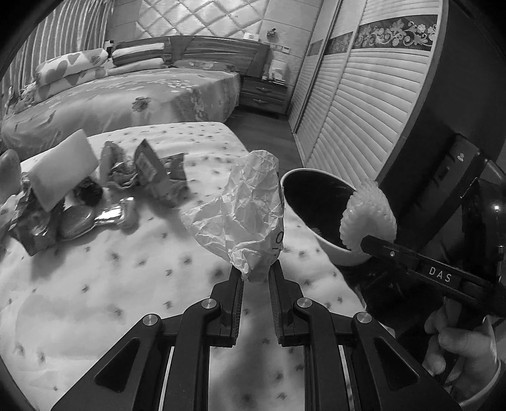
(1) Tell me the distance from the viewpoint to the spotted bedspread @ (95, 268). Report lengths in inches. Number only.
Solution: 5.1
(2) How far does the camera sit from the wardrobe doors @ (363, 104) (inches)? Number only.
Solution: 27.3
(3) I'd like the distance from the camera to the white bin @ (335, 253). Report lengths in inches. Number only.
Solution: 9.9
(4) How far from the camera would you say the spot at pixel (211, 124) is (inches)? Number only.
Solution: 15.7
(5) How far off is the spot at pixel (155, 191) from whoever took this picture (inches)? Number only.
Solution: 7.1
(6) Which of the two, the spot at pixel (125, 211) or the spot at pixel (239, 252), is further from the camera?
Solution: spot at pixel (125, 211)
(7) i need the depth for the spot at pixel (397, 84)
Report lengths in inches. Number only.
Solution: 17.9
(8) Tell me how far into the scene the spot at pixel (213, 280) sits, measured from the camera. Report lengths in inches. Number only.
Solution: 6.0
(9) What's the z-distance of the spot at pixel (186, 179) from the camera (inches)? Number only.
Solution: 8.8
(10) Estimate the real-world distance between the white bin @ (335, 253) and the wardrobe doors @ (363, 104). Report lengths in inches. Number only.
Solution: 31.1
